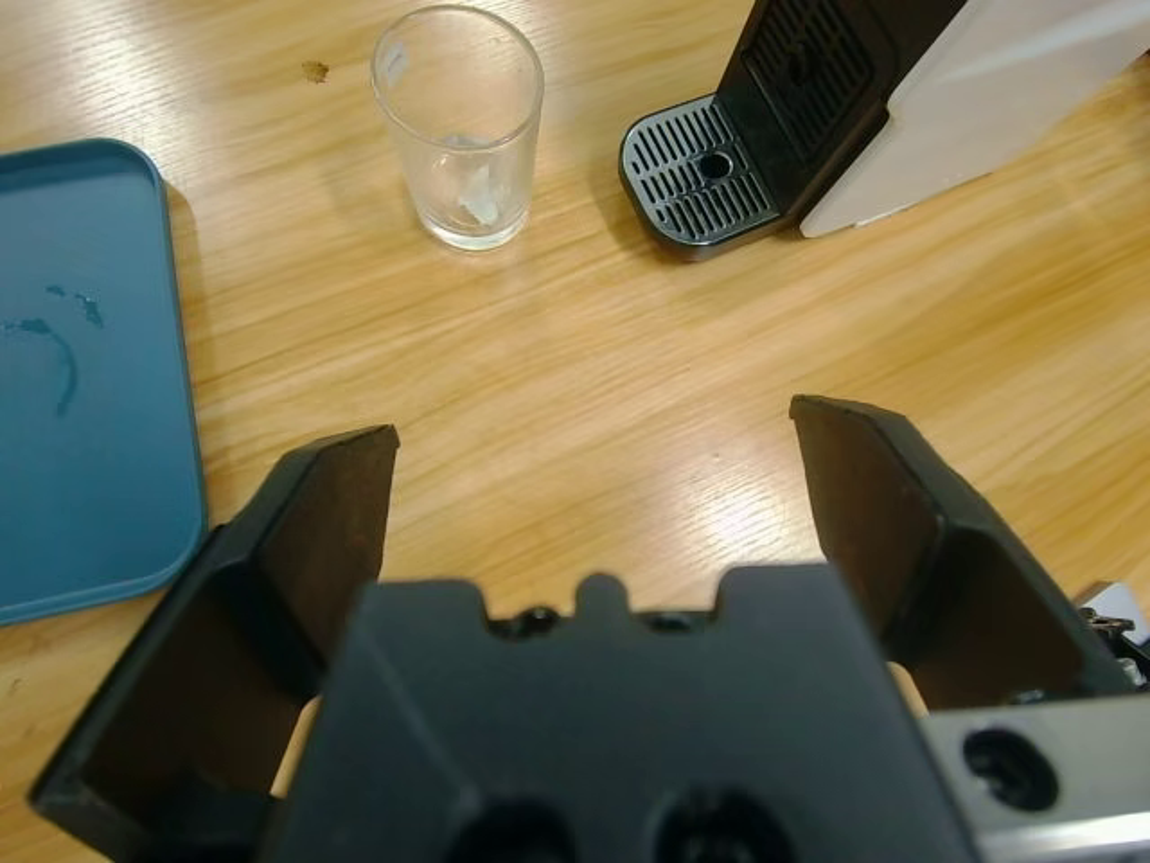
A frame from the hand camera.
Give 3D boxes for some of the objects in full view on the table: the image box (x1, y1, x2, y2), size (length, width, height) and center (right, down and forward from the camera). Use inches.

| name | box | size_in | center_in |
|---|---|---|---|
| clear drinking glass | [372, 5, 543, 250] | [3.3, 2.8, 3.3] | [-2.2, -5.8, 10.9] |

